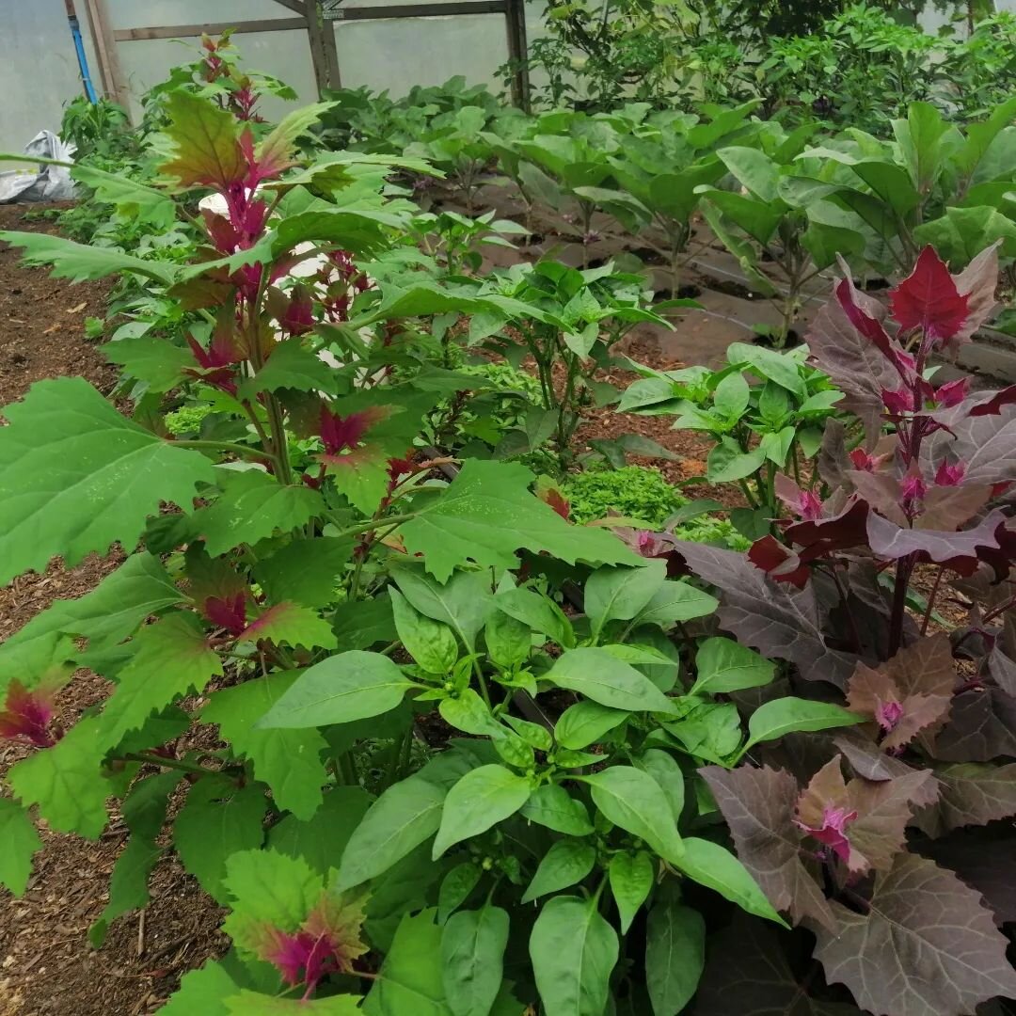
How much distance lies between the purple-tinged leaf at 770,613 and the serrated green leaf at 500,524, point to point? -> 16.9 centimetres
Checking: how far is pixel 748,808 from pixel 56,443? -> 41.6 centimetres
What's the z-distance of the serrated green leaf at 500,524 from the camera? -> 81.3 centimetres
